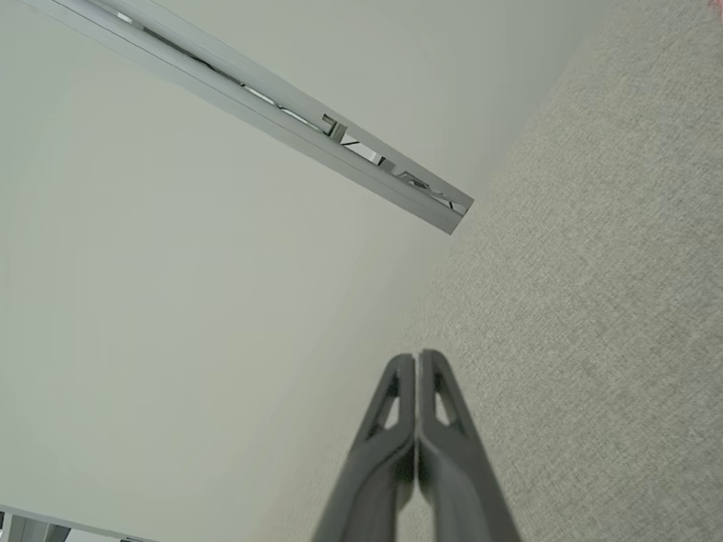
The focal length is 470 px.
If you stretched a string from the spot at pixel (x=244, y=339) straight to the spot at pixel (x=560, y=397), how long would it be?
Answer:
64.7 cm
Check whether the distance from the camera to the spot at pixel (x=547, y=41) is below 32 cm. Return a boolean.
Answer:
false
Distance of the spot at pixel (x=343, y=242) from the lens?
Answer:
70.7 cm
